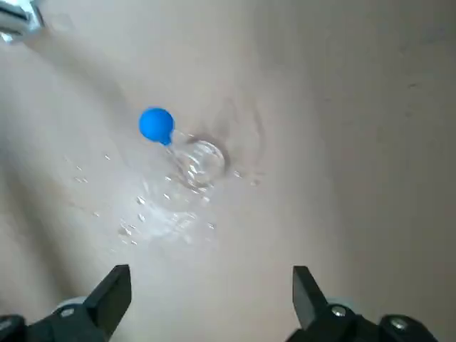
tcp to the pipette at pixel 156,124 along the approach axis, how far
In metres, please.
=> 0.117
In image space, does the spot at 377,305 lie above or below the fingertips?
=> below
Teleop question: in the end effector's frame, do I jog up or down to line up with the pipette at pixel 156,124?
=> up
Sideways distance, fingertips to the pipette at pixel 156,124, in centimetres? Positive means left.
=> 6.1
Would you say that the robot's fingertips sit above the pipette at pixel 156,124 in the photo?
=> no
